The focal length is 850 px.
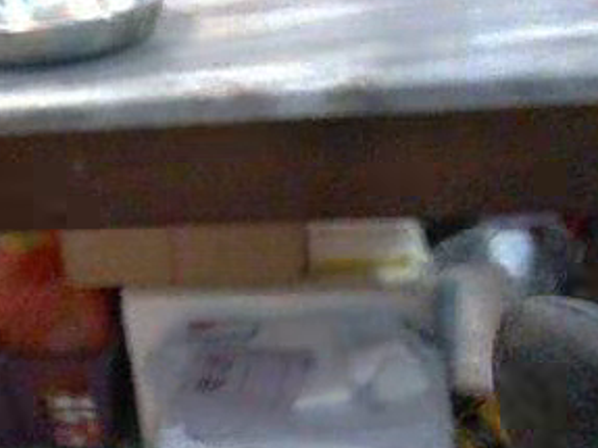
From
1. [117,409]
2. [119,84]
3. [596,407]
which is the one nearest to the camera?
[596,407]

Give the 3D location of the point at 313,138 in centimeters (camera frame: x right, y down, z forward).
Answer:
(0.7, -4.8, 47.8)

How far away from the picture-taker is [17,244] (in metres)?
1.125

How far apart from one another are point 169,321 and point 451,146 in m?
0.650

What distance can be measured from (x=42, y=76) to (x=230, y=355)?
574mm

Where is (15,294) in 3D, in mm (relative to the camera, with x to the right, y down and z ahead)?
(-391, 97, 1118)

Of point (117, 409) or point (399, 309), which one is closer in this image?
point (399, 309)

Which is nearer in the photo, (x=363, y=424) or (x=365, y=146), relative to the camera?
(x=365, y=146)

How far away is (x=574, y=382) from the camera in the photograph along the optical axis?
9.0 centimetres

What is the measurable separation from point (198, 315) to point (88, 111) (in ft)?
2.086

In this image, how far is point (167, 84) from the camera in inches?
18.22

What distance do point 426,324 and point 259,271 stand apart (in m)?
0.215

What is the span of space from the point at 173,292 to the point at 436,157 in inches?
25.04

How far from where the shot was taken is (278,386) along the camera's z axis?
0.948m

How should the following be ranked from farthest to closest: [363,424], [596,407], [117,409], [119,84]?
[117,409] → [363,424] → [119,84] → [596,407]

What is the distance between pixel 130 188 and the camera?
1.639ft

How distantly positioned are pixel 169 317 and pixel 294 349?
171 millimetres

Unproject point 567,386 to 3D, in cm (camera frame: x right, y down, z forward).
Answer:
(2.7, 1.7, 9.1)

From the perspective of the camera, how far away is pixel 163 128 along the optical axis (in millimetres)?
472

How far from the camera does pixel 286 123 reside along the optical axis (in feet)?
1.544

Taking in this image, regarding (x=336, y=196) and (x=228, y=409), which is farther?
(x=228, y=409)

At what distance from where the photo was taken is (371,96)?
450mm

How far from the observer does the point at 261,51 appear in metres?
0.509
